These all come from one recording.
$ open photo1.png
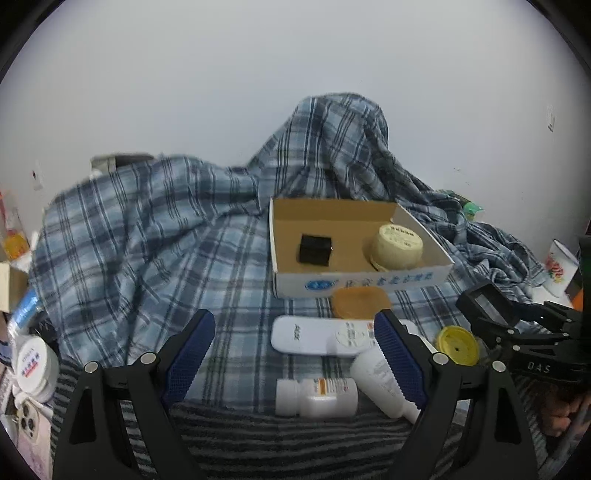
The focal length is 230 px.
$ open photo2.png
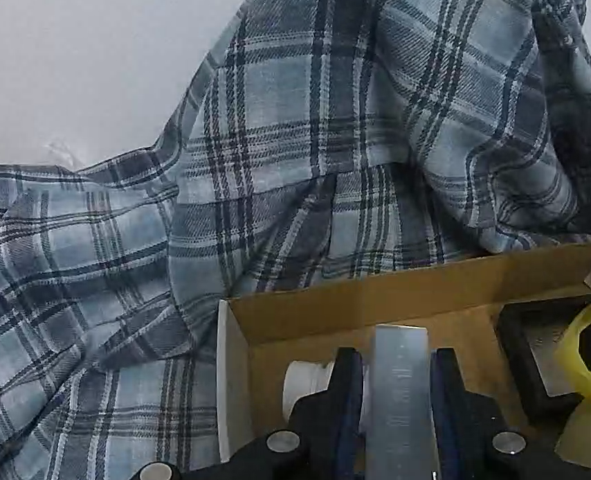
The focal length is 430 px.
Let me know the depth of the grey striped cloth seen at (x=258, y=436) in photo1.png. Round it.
10 cm.
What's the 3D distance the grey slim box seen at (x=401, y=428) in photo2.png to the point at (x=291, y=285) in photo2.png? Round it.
I'd say 12 cm.
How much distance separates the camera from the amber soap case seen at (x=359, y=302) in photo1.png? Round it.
23 cm.
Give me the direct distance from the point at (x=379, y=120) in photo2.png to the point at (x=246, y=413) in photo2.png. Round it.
Straight line: 15 cm.
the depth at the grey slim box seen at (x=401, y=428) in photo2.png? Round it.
Looks like 11 cm.
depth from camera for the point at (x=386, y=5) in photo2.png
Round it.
Roughly 14 cm from the viewpoint.
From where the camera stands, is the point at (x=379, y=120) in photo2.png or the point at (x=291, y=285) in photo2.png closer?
Looks like the point at (x=379, y=120) in photo2.png.
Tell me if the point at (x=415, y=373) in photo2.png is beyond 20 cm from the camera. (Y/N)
N.
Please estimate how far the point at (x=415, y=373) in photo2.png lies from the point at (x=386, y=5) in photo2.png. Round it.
Around 13 cm.
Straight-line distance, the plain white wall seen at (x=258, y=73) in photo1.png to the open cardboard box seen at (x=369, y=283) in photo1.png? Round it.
45 cm
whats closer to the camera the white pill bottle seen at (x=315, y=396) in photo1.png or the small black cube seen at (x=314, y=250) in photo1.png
Closer: the white pill bottle
